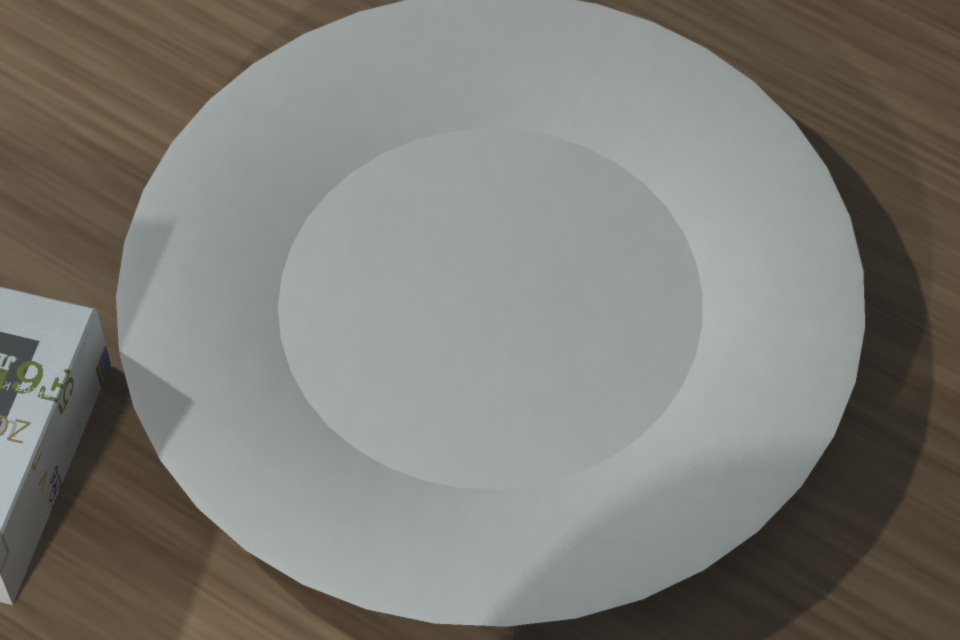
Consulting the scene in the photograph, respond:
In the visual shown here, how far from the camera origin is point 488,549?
0.735 metres

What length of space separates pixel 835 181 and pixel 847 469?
10.9 cm

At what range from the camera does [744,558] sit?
745mm

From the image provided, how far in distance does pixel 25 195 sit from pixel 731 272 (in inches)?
9.28

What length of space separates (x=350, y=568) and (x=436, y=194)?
0.143m

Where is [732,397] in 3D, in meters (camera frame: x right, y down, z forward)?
(0.079, 0.024, 0.763)

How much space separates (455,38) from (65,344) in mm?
180

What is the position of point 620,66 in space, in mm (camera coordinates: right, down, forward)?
(47, -86, 828)

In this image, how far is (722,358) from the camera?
0.774m

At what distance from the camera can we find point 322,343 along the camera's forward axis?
78.1cm

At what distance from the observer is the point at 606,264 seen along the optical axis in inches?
31.33

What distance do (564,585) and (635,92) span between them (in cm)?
18.5

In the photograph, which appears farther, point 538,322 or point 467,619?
point 538,322

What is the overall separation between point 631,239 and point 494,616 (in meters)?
0.147

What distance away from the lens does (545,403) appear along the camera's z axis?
76.9cm

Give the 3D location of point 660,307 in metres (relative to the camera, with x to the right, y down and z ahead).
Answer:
(0.058, -0.004, 0.787)

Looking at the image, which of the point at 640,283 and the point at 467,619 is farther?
the point at 640,283

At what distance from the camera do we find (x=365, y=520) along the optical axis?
0.741 m

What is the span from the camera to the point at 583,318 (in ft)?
2.576

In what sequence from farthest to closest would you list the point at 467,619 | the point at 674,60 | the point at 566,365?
1. the point at 674,60
2. the point at 566,365
3. the point at 467,619

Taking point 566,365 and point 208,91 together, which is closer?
point 566,365

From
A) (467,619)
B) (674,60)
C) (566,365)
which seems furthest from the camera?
(674,60)

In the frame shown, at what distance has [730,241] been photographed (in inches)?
31.31
